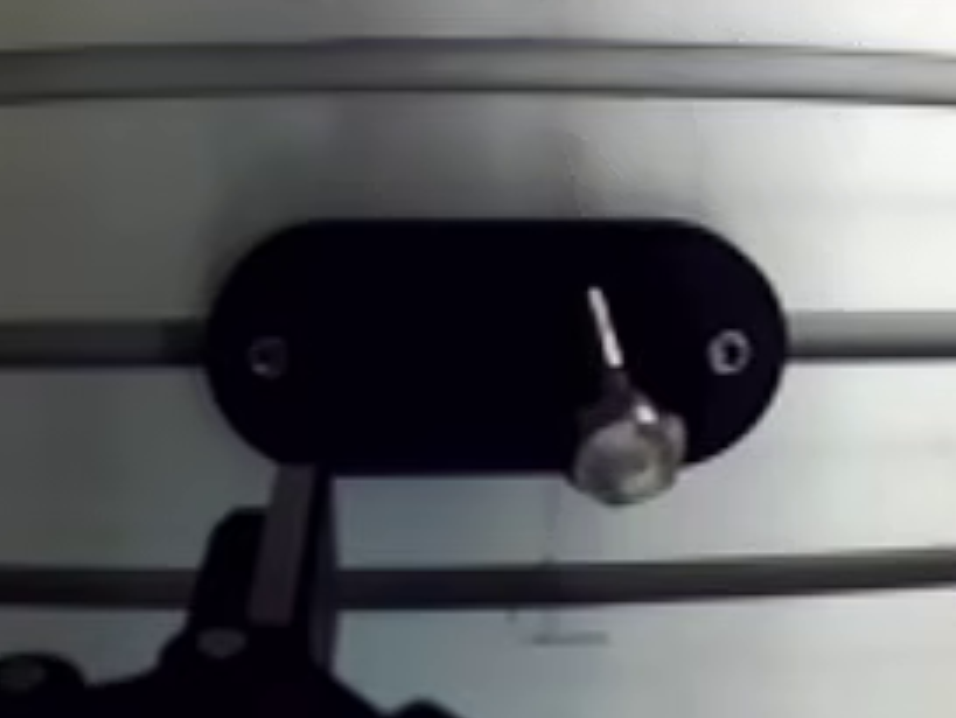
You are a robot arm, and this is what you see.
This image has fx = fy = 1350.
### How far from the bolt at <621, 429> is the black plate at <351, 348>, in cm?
5.6 cm

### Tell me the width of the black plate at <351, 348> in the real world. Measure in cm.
4.4 cm

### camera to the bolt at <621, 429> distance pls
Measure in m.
0.195 m

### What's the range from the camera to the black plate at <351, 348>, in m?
0.231 m

